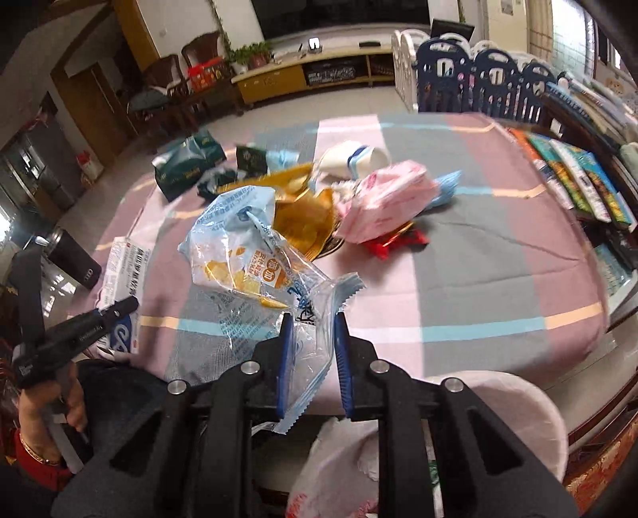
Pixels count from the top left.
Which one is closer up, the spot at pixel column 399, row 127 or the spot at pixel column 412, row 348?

The spot at pixel column 412, row 348

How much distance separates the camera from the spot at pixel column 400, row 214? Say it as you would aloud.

Nine inches

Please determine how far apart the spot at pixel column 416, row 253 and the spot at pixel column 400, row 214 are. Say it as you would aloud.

Two inches

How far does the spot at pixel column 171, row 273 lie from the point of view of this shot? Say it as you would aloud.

Thirteen inches

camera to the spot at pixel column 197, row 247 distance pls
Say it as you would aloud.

Six inches

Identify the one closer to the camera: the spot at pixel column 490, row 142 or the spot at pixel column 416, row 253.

The spot at pixel column 416, row 253

